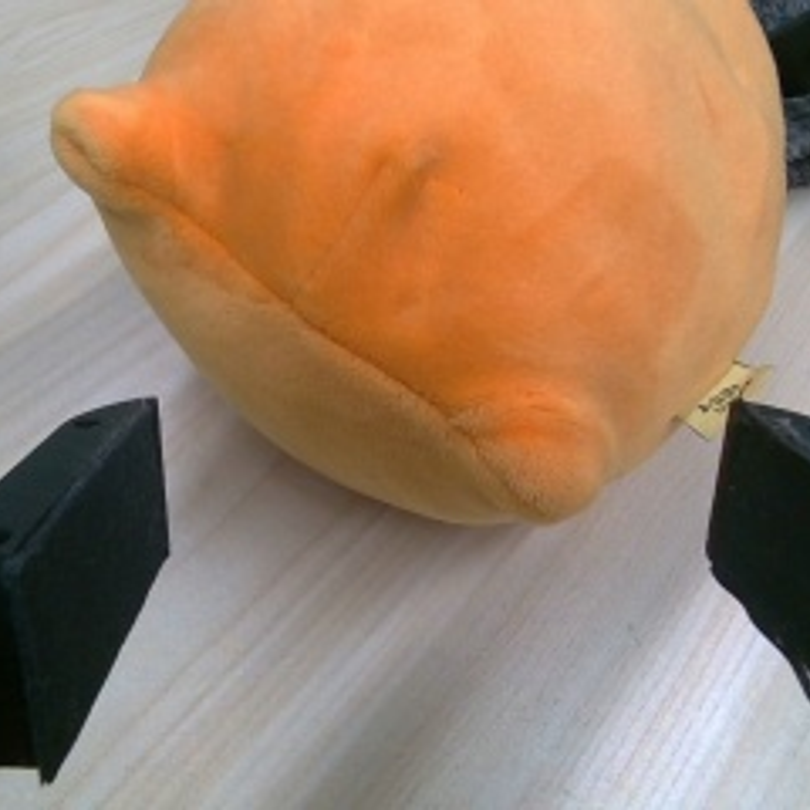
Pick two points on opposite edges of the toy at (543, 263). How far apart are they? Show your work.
True size ≈ 12.1 cm
Edge pixels: (126, 263), (774, 263)
Apparent size = 774 - 126 = 648 px
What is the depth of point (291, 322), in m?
0.12
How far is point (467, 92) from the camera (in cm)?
11.3
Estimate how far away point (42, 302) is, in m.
0.20
